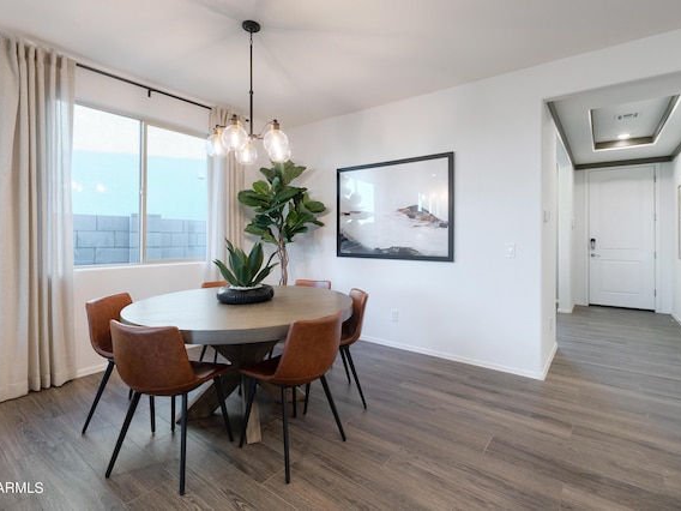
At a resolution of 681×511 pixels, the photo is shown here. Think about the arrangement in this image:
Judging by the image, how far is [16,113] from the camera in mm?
2508

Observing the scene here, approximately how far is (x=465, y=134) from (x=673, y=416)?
260cm

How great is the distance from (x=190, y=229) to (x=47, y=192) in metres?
1.38

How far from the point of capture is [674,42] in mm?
2367

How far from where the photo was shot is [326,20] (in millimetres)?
2336

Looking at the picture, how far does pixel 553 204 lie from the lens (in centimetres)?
368

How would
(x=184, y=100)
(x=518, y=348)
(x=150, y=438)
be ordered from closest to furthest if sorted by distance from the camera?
(x=150, y=438)
(x=518, y=348)
(x=184, y=100)

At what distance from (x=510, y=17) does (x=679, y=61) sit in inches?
48.3

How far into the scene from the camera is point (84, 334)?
118 inches

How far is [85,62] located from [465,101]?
3337 mm

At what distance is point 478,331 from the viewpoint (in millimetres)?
3197

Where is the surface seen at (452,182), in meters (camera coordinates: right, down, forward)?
(1.08, -0.70, 3.31)

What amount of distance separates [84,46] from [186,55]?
736 millimetres

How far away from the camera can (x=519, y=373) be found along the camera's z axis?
2967mm

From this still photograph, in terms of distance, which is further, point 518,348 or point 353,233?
point 353,233

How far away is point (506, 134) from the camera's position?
302 cm

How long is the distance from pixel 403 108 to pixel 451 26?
1.24 m

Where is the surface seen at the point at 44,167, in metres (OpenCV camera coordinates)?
(-2.25, -0.67, 2.64)

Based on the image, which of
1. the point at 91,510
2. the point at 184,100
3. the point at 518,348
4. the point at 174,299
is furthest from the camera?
the point at 184,100

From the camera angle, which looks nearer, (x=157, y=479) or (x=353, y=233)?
(x=157, y=479)

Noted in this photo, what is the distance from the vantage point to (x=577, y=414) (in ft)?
7.50

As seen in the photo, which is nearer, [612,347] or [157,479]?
[157,479]

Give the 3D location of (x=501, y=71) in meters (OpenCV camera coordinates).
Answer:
(1.39, -1.59, 2.98)
